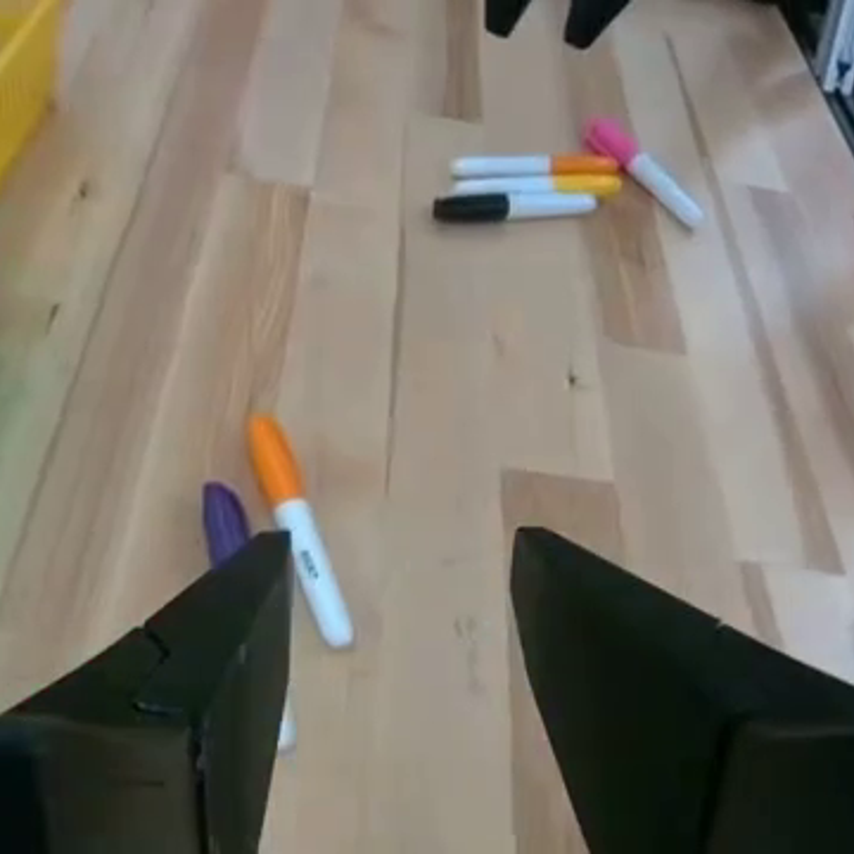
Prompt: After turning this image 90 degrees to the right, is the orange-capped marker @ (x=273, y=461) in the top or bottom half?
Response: top

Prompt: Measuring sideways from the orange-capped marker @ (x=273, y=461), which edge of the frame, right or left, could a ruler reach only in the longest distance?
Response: right

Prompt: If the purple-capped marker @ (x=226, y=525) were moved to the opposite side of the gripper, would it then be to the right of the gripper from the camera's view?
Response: yes

